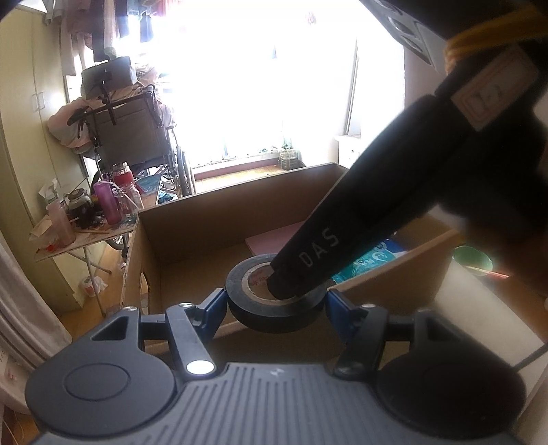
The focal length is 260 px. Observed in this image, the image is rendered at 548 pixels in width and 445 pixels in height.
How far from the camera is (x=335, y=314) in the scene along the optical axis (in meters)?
0.11

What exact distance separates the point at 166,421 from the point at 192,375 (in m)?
0.02

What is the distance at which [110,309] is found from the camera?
1.03m

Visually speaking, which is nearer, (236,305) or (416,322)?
(416,322)

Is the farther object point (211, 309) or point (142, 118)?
point (142, 118)

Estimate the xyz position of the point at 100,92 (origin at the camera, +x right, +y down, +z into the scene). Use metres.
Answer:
(-0.914, -0.724, 0.954)

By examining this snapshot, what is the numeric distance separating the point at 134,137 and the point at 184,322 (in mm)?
1524

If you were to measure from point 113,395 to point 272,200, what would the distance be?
1.259 feet

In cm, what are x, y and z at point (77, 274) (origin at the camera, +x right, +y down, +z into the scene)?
(-105.9, 22.9, 105.0)

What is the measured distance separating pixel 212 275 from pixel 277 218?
0.14m

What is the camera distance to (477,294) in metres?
0.24

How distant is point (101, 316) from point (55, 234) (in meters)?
0.50

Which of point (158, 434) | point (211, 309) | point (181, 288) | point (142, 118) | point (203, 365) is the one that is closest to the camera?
point (158, 434)

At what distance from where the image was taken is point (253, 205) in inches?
16.15

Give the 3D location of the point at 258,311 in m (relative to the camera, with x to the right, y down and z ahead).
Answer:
(-0.008, 0.036, 0.113)

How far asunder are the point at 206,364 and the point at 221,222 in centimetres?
35.5

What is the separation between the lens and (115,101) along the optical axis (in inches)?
41.27

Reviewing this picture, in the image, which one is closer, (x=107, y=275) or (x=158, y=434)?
(x=158, y=434)

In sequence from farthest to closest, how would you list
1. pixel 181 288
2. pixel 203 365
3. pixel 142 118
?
pixel 142 118 > pixel 181 288 > pixel 203 365

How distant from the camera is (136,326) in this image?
0.250ft

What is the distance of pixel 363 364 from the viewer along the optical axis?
0.200ft

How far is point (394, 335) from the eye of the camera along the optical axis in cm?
8.3

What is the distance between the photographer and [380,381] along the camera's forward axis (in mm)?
52
